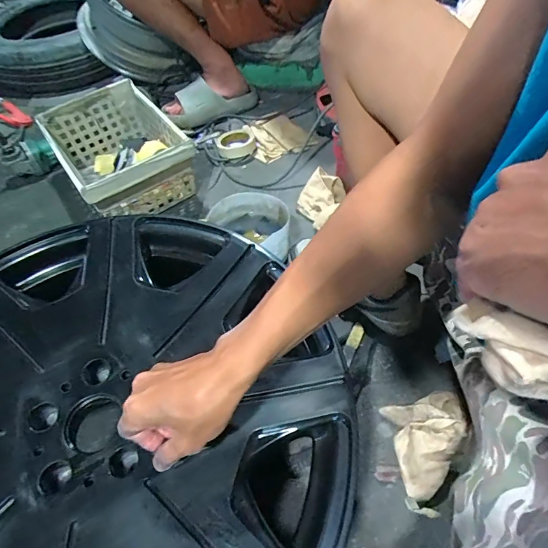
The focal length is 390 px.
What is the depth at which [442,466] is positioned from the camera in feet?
1.789

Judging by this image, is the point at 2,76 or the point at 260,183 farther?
the point at 2,76

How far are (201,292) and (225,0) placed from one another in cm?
85.9

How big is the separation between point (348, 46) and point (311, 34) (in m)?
0.757

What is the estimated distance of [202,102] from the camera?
1061mm

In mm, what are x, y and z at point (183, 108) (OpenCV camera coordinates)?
(-244, -448, 1062)

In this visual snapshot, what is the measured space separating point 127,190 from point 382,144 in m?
0.518

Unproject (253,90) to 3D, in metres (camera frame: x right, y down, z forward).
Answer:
(-0.058, -0.525, 1.124)

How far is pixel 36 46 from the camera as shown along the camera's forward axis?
3.552 ft

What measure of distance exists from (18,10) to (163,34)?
698 mm

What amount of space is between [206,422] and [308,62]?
3.647 ft

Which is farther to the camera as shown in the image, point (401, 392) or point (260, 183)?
point (260, 183)

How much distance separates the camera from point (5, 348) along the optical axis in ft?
1.484

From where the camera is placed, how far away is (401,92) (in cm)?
44.7

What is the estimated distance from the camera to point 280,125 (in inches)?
40.74

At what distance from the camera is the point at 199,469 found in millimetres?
372

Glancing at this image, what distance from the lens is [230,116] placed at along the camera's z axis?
1068 millimetres

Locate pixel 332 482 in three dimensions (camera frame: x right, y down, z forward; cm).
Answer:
(5.3, 19.0, 35.8)

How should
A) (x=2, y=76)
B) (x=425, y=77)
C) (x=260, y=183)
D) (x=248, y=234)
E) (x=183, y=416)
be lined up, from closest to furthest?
1. (x=183, y=416)
2. (x=425, y=77)
3. (x=248, y=234)
4. (x=260, y=183)
5. (x=2, y=76)

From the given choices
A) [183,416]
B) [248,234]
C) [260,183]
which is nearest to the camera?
[183,416]

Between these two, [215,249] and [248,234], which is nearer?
[215,249]

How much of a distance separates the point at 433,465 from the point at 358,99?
497 millimetres

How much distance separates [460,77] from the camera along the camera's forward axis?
0.253m
